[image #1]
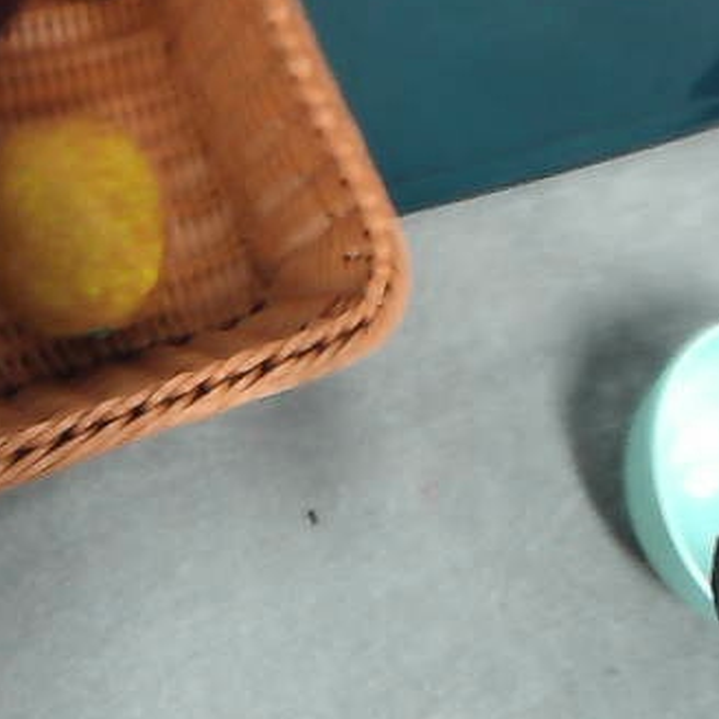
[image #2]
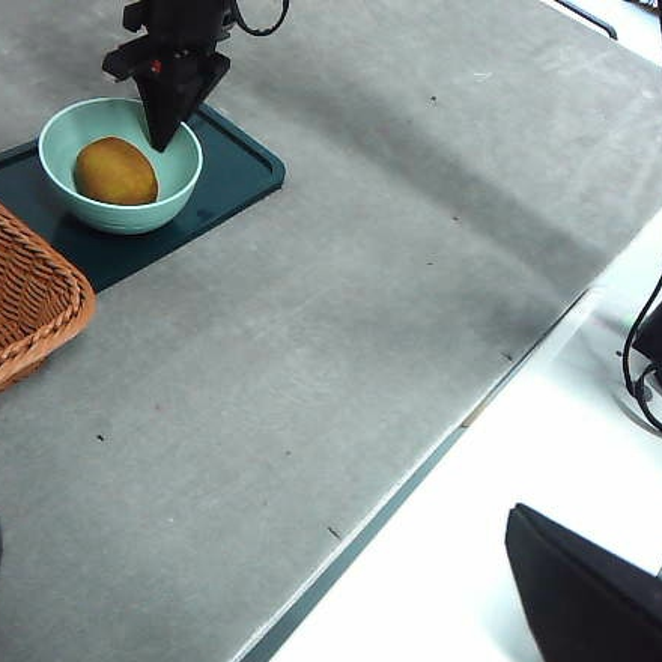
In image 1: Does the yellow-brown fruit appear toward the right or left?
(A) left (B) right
A
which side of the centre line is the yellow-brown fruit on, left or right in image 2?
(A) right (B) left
B
